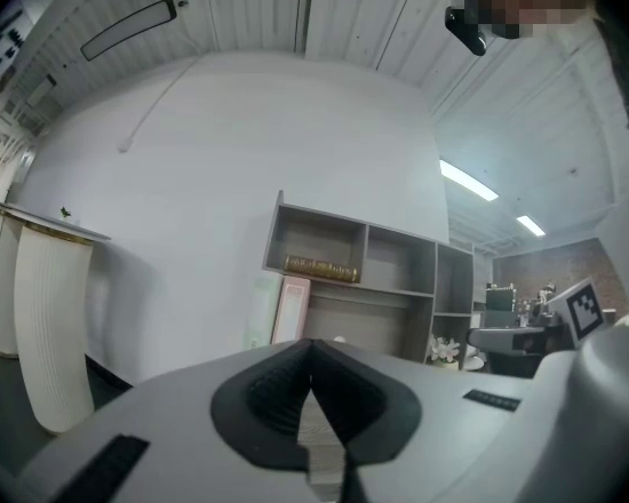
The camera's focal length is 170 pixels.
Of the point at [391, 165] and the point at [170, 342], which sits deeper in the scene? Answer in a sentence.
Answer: Of the point at [391, 165] and the point at [170, 342], the one sitting further away is the point at [391, 165].
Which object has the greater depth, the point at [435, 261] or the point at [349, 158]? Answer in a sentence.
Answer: Depth comparison of the point at [435, 261] and the point at [349, 158]: the farther is the point at [349, 158].
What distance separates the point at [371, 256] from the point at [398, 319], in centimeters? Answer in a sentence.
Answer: The actual distance between the point at [371, 256] and the point at [398, 319] is close to 29.4 centimetres.
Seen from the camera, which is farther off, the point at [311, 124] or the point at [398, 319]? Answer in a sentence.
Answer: Between the point at [311, 124] and the point at [398, 319], the one lying at greater depth is the point at [311, 124].
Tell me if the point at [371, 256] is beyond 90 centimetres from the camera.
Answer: No.
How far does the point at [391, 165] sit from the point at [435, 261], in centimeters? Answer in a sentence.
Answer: The point at [391, 165] lies at a distance from the point at [435, 261] of about 54.8 centimetres.
